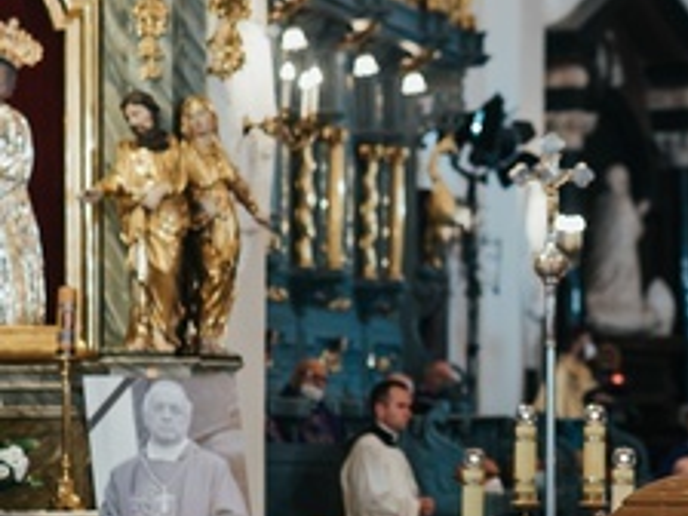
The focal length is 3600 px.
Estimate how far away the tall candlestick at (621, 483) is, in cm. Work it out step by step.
Edges: (617, 447), (617, 509)
Actual span: about 27.3 cm
Span in the image = 509 - 447 = 62 px
Depth = focal length * actual span / span in the image = 3600 * 27.3 / 62 = 1585.2 cm
